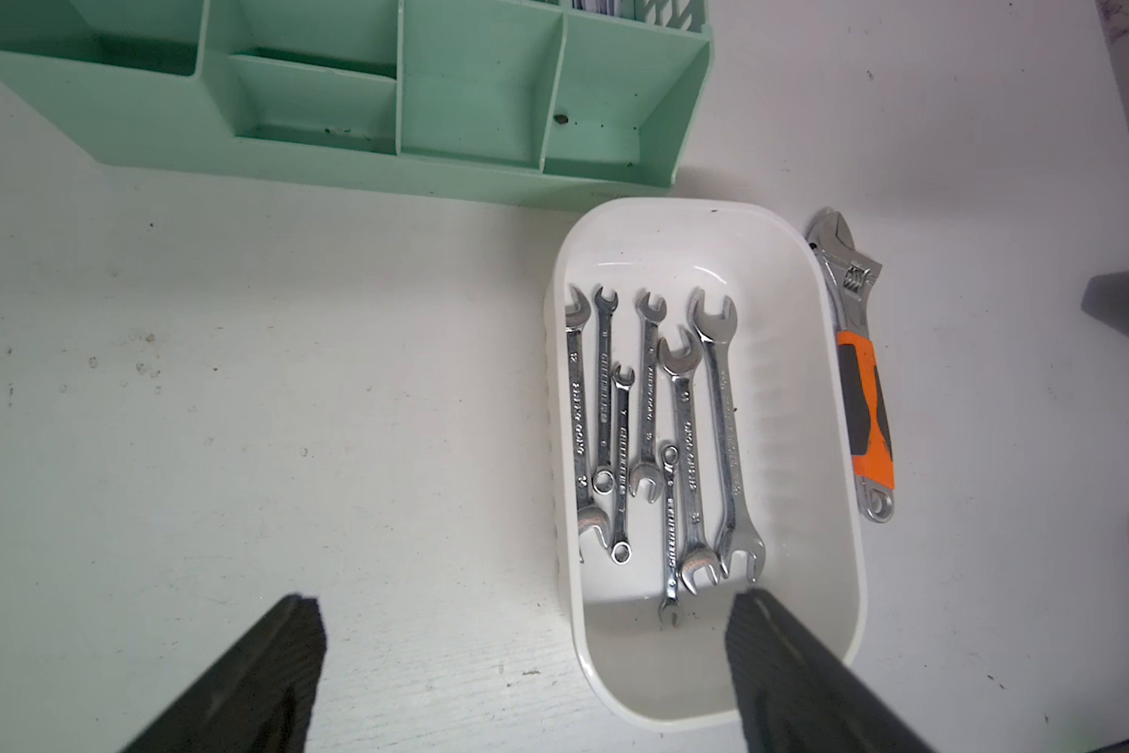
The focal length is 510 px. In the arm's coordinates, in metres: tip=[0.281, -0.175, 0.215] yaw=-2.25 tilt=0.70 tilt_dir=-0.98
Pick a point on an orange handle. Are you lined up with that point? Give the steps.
Orange handle: at (869, 435)
Spot straight below the gripper: (447, 492)
Offset right in the picture ~ 0.286 m
Offset up in the picture ~ 0.028 m
Picture right, in the arm's axes = (cos(yaw), sin(yaw)) = (cos(-2.25), sin(-2.25)) = (-0.628, -0.778)
Picture up, in the arm's axes = (-sin(yaw), cos(yaw)) = (0.778, -0.628)
Move = offset right * picture right + offset up * picture up = 0.286 * (-0.628, -0.778) + 0.028 * (0.778, -0.628) = (-0.158, -0.240) m
New position = tip + move = (0.281, -0.175) + (-0.158, -0.240) = (0.123, -0.415) m
Length of the move = sqrt((-0.158)**2 + (-0.240)**2) = 0.287 m
Lined up (within 0.02 m)? 0.287 >= 0.02, so no
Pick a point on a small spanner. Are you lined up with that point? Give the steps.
Small spanner: at (652, 312)
Spot straight below the gripper: (447, 492)
Offset right in the picture ~ 0.129 m
Offset up in the picture ~ 0.103 m
Picture right, in the arm's axes = (cos(yaw), sin(yaw)) = (cos(-2.25), sin(-2.25)) = (-0.628, -0.778)
Picture up, in the arm's axes = (-sin(yaw), cos(yaw)) = (0.778, -0.628)
Move = offset right * picture right + offset up * picture up = 0.129 * (-0.628, -0.778) + 0.103 * (0.778, -0.628) = (-0.001, -0.165) m
New position = tip + move = (0.281, -0.175) + (-0.001, -0.165) = (0.280, -0.340) m
Length of the move = sqrt((-0.001)**2 + (-0.165)**2) = 0.165 m
Lined up (within 0.02 m)? 0.165 >= 0.02, so no
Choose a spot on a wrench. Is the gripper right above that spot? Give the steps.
Wrench: at (738, 536)
Spot straight below the gripper: (447, 492)
Offset right in the picture ~ 0.184 m
Offset up in the picture ~ -0.030 m
Picture right, in the arm's axes = (cos(yaw), sin(yaw)) = (cos(-2.25), sin(-2.25)) = (-0.628, -0.778)
Picture up, in the arm's axes = (-sin(yaw), cos(yaw)) = (0.778, -0.628)
Move = offset right * picture right + offset up * picture up = 0.184 * (-0.628, -0.778) + (-0.030) * (0.778, -0.628) = (-0.139, -0.124) m
New position = tip + move = (0.281, -0.175) + (-0.139, -0.124) = (0.142, -0.299) m
Length of the move = sqrt((-0.139)**2 + (-0.124)**2) = 0.186 m
Lined up (within 0.02 m)? 0.186 >= 0.02, so no
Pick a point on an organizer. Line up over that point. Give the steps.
Organizer: at (313, 31)
Spot straight below the gripper: (447, 492)
Offset right in the picture ~ -0.080 m
Offset up in the picture ~ 0.228 m
Picture right, in the arm's axes = (cos(yaw), sin(yaw)) = (cos(-2.25), sin(-2.25)) = (-0.628, -0.778)
Picture up, in the arm's axes = (-sin(yaw), cos(yaw)) = (0.778, -0.628)
Move = offset right * picture right + offset up * picture up = -0.080 * (-0.628, -0.778) + 0.228 * (0.778, -0.628) = (0.228, -0.081) m
New position = tip + move = (0.281, -0.175) + (0.228, -0.081) = (0.509, -0.256) m
Length of the move = sqrt(0.228**2 + (-0.081)**2) = 0.242 m
Lined up to begin with (within 0.02 m)? 0.242 >= 0.02, so no
